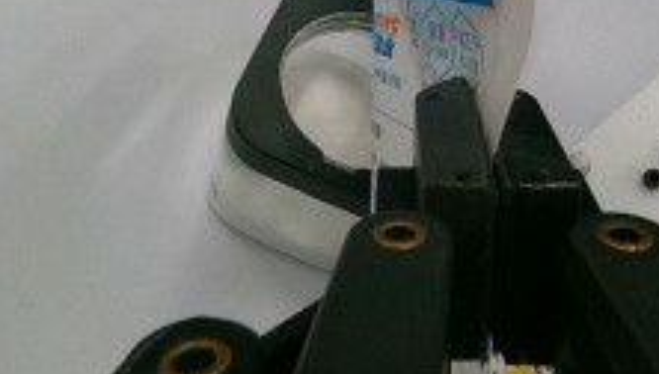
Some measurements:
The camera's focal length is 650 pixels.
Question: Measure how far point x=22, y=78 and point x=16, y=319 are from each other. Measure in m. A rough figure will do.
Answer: Best guess: 0.09m.

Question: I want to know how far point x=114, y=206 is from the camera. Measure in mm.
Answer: About 253mm from the camera.

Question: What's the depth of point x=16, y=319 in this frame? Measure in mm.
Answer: I'd estimate 233mm.

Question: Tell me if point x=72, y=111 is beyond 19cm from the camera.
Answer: yep

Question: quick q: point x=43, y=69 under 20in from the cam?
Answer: yep

